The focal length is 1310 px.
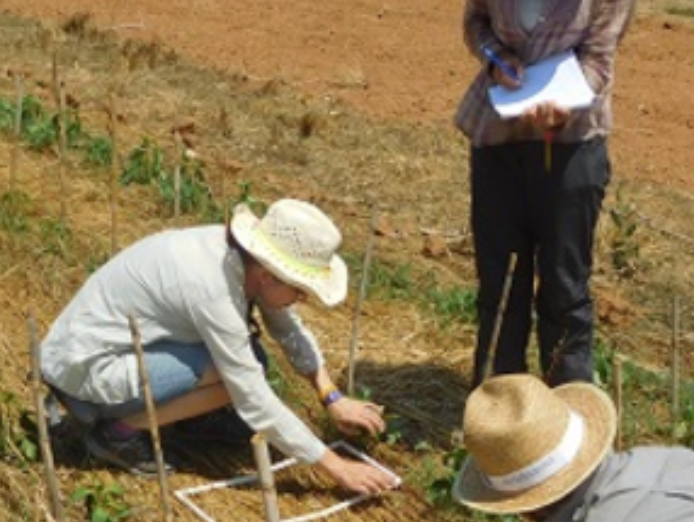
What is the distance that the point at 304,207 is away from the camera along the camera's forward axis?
3.50 metres

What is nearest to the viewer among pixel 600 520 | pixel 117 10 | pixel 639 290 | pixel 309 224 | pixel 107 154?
pixel 600 520

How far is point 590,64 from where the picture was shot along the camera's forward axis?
3.86 metres

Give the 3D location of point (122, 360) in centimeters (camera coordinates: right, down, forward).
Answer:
(-65, 29, 382)

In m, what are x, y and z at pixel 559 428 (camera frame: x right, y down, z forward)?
(0.39, 0.31, 2.38)

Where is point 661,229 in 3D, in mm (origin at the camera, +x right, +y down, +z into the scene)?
(1659, -164, 6933)

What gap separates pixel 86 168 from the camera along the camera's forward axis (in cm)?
733

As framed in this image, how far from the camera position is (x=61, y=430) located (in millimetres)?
4162

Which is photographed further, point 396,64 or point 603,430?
point 396,64

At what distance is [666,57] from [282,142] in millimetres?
5055

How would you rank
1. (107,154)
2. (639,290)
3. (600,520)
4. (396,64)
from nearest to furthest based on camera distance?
(600,520), (639,290), (107,154), (396,64)

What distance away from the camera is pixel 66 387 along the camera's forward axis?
12.9 ft

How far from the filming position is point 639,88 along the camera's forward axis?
35.2ft

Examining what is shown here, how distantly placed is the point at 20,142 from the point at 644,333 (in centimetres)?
411

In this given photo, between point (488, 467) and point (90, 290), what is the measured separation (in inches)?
72.9

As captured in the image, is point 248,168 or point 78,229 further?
point 248,168

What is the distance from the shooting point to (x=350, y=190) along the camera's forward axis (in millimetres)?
7576

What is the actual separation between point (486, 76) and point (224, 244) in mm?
980

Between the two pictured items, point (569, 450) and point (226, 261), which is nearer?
point (569, 450)

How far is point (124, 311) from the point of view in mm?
3814

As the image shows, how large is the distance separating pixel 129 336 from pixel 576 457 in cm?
178

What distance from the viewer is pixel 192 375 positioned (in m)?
3.83

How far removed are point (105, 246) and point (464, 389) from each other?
208 centimetres
